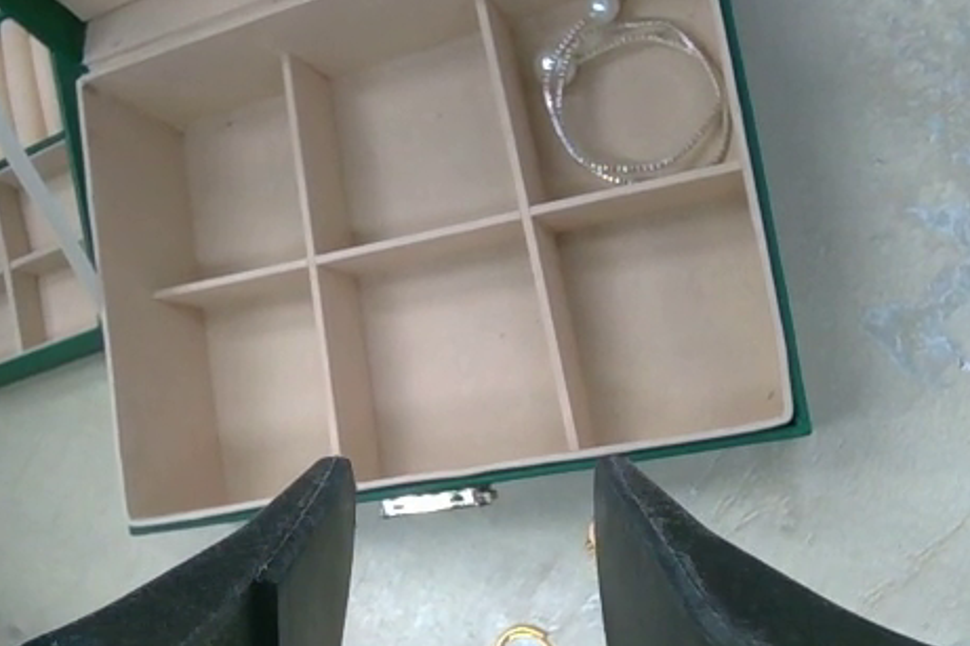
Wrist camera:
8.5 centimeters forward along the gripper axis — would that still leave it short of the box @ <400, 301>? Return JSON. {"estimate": true}
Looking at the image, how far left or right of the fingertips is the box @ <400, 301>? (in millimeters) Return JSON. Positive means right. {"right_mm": -29}
